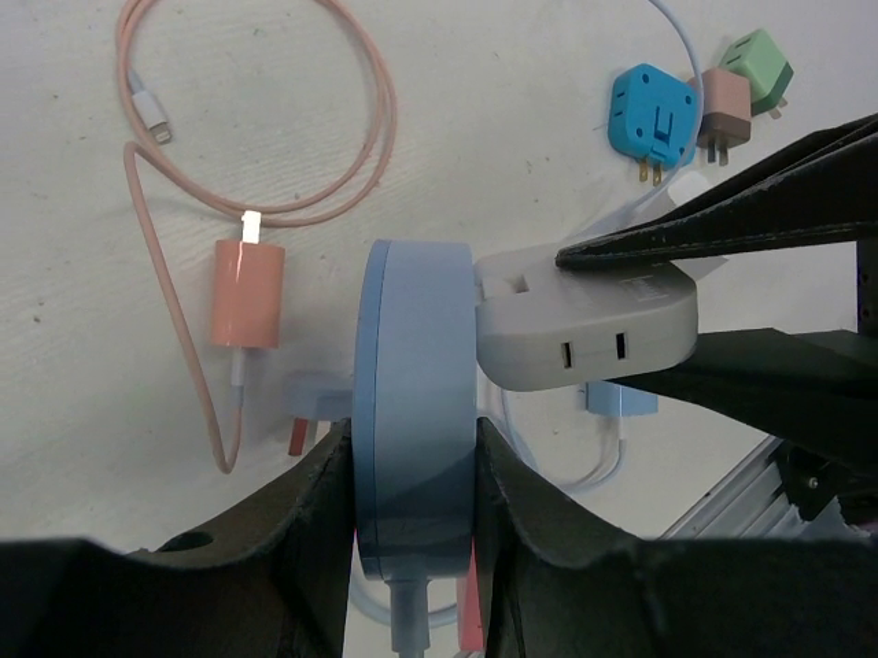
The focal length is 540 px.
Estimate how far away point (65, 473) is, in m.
0.22
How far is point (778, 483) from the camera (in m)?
0.43
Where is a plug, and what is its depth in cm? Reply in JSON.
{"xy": [583, 322], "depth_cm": 12.3}
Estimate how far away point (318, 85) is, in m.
0.26
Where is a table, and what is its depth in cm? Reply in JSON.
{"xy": [480, 124], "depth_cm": 30.2}
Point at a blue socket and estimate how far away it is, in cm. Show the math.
Pixel: (414, 398)
Edges: (353, 447), (474, 451)
Size in the image = √((474 - 353)² + (451 - 447)²) = 121 px
Actual size ≈ 2.6 cm
Distance = focal length · actual size / size in the image = 540 · 2.6 / 121 = 11.6 cm
